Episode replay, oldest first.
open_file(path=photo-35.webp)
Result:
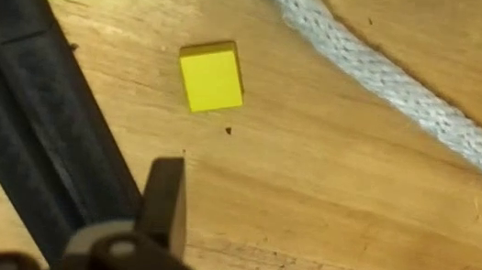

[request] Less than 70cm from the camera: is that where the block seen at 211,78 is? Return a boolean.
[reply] true
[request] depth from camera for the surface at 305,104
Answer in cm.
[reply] 35.4
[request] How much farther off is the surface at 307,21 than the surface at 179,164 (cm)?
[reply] 16.4
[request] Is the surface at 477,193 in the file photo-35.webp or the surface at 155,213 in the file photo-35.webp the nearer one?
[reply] surface at 155,213 in the file photo-35.webp
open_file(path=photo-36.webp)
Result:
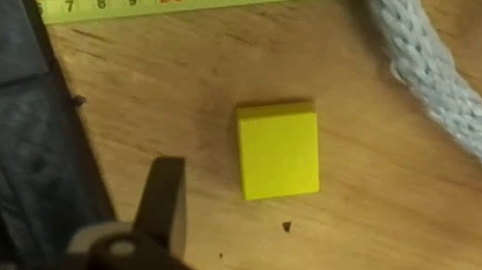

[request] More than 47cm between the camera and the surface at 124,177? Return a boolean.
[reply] false
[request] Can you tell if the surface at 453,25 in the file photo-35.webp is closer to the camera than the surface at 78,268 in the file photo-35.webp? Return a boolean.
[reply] false
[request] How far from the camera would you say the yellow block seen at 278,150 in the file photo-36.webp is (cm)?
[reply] 23.1
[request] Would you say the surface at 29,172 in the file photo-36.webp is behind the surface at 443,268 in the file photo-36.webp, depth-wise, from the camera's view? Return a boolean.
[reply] false
